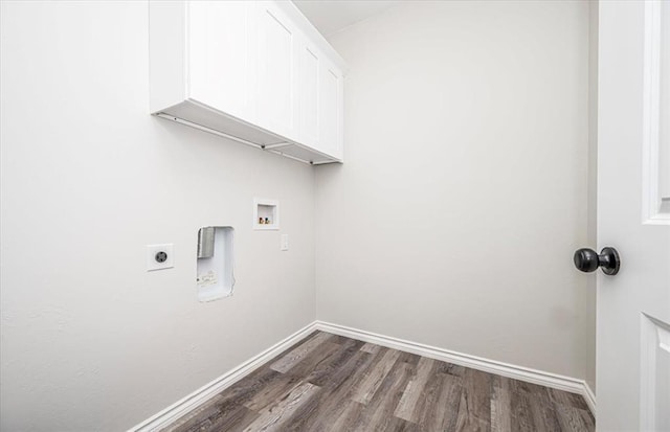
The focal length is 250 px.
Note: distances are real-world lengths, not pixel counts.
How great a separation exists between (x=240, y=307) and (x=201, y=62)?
1.39 meters

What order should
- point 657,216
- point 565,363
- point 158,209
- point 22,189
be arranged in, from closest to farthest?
point 657,216 < point 22,189 < point 158,209 < point 565,363

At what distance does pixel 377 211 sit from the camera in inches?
82.0

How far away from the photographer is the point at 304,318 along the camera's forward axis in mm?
2242

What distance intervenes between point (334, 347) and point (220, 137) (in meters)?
1.76

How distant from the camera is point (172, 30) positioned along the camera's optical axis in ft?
3.70

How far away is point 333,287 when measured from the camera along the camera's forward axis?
7.58 ft

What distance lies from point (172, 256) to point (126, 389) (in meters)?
0.60

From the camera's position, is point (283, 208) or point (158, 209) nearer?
point (158, 209)

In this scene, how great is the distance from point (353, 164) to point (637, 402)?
6.37 ft

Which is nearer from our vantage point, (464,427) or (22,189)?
(22,189)

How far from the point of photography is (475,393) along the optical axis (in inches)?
58.9

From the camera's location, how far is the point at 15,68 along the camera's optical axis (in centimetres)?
89

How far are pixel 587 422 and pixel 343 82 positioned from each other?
8.89 ft

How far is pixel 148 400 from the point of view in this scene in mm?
1204

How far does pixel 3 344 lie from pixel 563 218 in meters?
2.62

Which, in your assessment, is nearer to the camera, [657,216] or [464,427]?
[657,216]

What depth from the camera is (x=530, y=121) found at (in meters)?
1.59

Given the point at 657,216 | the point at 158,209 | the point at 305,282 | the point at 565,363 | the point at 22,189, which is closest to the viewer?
the point at 657,216

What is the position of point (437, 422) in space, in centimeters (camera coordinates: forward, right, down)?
(130, 52, 106)

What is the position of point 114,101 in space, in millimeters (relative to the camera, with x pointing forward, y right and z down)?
(1112, -971, -503)

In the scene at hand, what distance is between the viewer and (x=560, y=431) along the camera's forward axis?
4.04ft

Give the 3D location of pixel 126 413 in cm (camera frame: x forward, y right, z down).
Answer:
(113, -94, 89)
